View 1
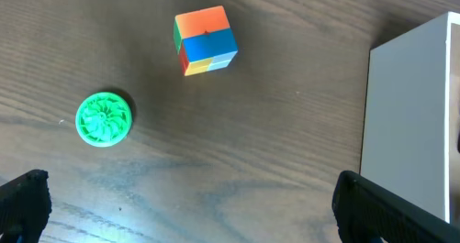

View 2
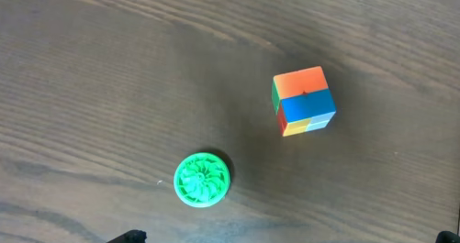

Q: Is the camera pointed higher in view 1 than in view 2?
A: no
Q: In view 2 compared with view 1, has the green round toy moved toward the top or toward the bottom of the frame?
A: toward the bottom
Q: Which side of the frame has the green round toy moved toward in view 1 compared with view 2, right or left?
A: left
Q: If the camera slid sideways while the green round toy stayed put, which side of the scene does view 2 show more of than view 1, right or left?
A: left
